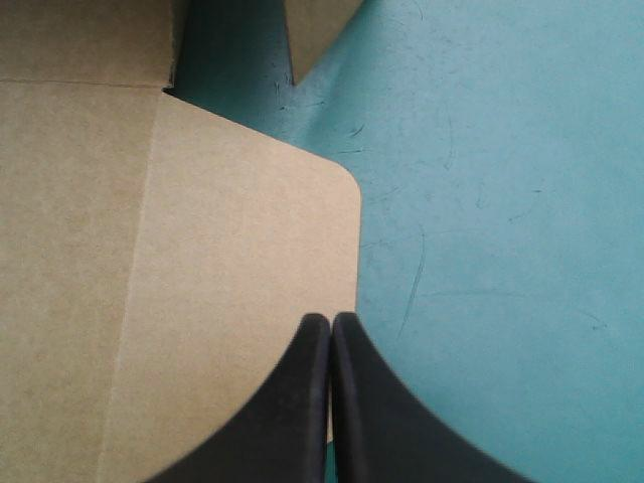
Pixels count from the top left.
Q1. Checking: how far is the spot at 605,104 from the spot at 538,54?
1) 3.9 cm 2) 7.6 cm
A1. 1)

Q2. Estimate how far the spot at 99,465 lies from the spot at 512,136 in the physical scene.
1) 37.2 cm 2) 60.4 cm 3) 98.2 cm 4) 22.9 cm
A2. 4)

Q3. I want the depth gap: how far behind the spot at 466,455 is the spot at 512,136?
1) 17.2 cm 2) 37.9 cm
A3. 1)

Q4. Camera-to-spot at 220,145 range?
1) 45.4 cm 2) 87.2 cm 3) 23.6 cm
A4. 3)

